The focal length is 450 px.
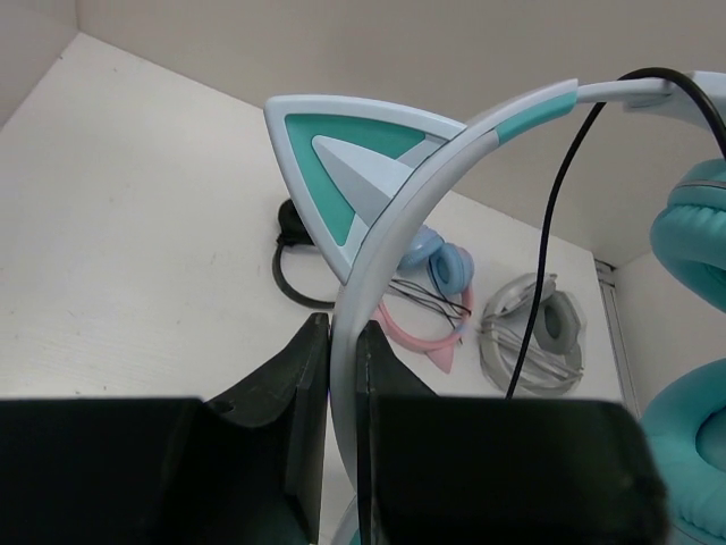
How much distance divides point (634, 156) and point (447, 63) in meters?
0.386

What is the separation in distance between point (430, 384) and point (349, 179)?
60.8cm

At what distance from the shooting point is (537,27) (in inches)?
24.13

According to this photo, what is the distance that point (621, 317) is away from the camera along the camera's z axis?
3.285 feet

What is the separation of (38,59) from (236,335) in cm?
47.1

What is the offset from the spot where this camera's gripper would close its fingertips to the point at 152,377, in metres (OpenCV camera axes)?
(-0.241, 0.102, 0.370)

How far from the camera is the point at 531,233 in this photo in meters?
0.962

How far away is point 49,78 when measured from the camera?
2.079 feet

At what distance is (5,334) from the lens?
0.476 meters

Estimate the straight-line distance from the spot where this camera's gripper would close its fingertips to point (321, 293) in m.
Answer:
0.522

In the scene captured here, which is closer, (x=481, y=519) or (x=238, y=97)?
(x=481, y=519)

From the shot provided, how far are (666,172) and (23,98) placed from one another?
3.403 ft

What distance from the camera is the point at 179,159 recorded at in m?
0.667

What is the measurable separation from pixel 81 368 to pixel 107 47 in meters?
0.522

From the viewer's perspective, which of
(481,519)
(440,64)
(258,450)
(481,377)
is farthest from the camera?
(481,377)

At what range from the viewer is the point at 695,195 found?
0.135m

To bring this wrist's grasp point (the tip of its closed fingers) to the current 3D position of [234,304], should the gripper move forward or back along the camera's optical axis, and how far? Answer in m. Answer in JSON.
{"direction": "forward", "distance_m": 0.453}

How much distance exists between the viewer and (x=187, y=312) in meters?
0.571

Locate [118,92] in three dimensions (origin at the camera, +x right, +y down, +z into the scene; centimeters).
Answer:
(-37.4, -28.1, 67.5)

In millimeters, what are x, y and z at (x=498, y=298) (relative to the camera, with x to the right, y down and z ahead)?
(229, 36, 753)

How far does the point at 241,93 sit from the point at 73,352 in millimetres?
494

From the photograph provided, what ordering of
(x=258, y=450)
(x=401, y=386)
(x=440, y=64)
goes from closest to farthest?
(x=258, y=450), (x=401, y=386), (x=440, y=64)

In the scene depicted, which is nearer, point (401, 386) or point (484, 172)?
point (401, 386)

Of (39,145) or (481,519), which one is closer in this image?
(481,519)

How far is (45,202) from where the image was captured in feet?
1.824

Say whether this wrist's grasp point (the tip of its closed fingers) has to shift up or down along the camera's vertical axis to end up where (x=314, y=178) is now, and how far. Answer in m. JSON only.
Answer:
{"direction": "up", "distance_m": 0.041}

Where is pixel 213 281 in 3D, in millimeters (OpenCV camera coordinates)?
(-203, 6, 605)
